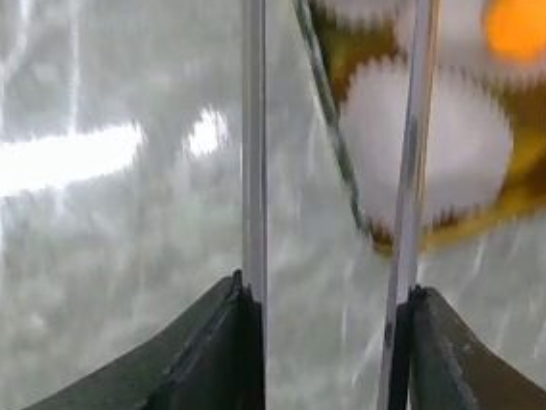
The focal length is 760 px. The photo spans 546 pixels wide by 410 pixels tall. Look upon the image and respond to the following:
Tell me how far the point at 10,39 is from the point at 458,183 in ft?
0.650

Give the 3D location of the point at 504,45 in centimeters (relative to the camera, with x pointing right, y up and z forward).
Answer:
(9.9, 6.8, 31.1)

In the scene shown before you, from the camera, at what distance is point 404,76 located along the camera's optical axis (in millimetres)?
305

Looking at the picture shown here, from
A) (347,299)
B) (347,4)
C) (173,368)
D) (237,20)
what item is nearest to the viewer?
(173,368)

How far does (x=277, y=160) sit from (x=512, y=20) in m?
0.120

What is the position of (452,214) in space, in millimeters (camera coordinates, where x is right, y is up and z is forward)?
(81, -4, 330)

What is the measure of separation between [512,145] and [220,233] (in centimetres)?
14.0

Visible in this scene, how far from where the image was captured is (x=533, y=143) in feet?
1.060

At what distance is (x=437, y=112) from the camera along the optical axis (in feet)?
1.046

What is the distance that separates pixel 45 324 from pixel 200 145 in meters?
0.115

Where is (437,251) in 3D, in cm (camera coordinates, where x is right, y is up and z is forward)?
(8.2, -2.3, 37.0)

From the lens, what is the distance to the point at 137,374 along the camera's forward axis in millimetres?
97

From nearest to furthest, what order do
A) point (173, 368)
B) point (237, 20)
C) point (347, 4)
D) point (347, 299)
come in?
point (173, 368) < point (347, 4) < point (237, 20) < point (347, 299)

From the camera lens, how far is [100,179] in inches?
13.57

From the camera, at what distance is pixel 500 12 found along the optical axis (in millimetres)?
304

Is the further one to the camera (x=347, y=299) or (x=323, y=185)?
(x=347, y=299)

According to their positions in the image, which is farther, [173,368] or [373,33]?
[373,33]

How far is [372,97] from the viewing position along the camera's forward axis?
307 mm

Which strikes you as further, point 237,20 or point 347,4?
point 237,20

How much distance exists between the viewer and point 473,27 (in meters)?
0.310

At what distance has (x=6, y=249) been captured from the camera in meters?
0.353

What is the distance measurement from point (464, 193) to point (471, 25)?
7.3cm

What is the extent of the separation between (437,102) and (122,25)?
13.5cm
